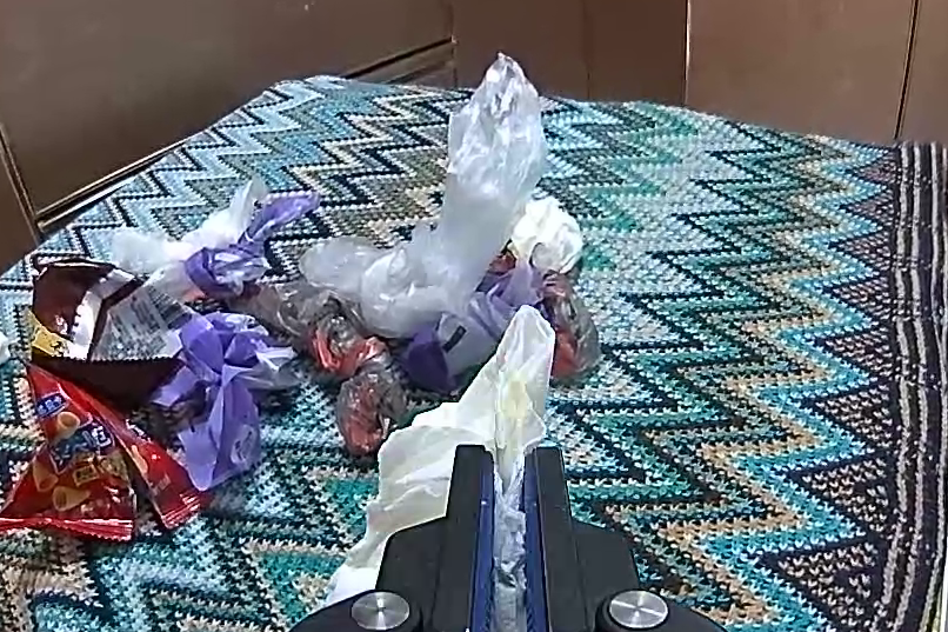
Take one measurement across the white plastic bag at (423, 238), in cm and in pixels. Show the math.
Actual span: about 12.1 cm
Edges: (353, 309), (540, 121)
Apparent span = sqrt((540 - 353)^2 + (309 - 121)^2) = 265 px
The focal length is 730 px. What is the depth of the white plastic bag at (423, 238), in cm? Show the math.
Distance from the camera = focal length * actual span / apparent span = 730 * 12.1 / 265 = 33.3 cm
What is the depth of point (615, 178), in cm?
48.0
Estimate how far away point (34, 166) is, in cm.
59.0
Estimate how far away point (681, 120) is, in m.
0.52
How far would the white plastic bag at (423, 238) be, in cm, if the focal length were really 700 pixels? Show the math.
Distance from the camera = focal length * actual span / apparent span = 700 * 12.1 / 265 = 32.0 cm
